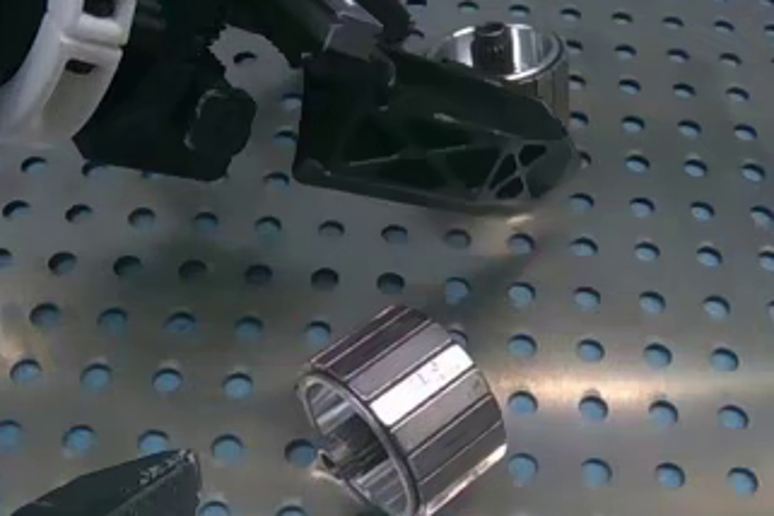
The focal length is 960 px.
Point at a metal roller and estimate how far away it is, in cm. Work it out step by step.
Location: (403, 408)
Edges: (338, 340), (459, 488)
Span in pixels = √((459 − 338)² + (488 − 340)²) = 191 px
Real span ≈ 3.8 cm
Depth = focal length × real span ÷ span in pixels = 960 × 3.8 ÷ 191 = 19.1 cm
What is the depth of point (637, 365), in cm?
23.6
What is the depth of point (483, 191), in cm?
24.2
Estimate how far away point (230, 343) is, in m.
0.23
